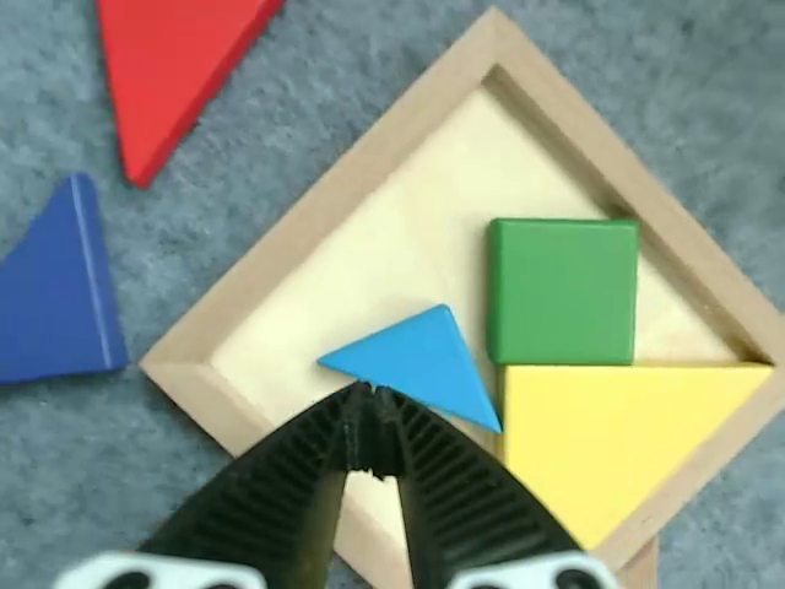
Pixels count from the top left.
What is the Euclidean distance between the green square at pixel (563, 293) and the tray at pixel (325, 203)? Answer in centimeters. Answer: 6.1 cm
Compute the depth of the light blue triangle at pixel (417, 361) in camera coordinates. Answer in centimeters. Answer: 13.5 cm
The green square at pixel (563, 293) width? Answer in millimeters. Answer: 36 mm
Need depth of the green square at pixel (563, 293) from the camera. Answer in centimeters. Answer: 13.4 cm
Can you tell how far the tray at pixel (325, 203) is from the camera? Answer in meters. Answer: 0.131 m
